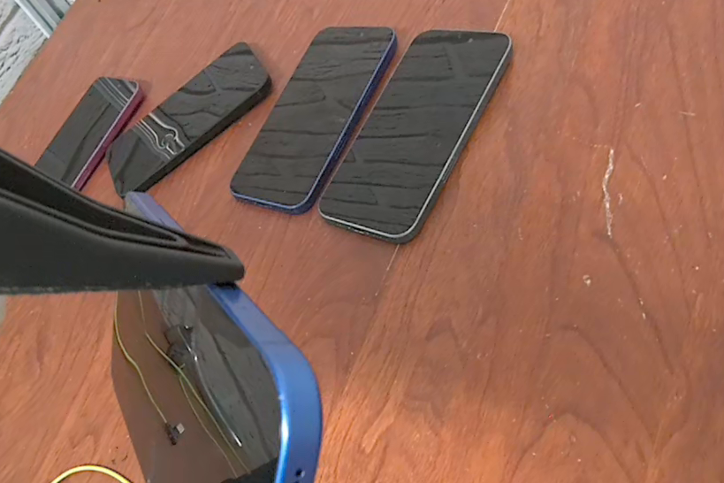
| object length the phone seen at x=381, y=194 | 5.9 inches |
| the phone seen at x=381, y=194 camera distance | 14.0 inches |
